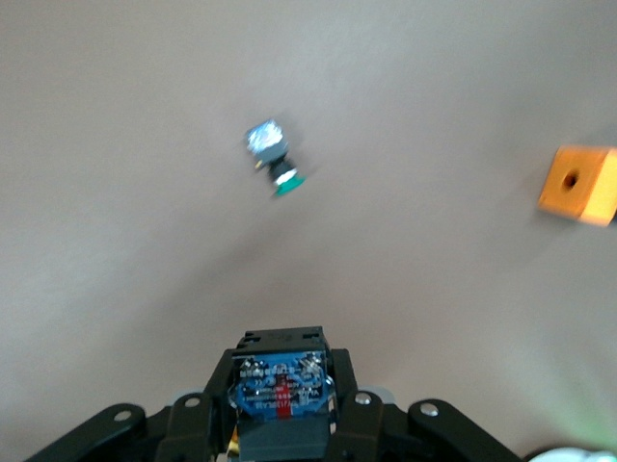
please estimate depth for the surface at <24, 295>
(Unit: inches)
18.3 inches.
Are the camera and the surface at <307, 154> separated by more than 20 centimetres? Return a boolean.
True
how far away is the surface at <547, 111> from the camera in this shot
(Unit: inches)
17.1 inches.
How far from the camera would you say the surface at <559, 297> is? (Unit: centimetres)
49.9 centimetres.
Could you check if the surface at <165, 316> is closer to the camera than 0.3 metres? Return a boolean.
False
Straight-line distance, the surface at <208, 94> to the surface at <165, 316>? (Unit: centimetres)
28.0 centimetres.
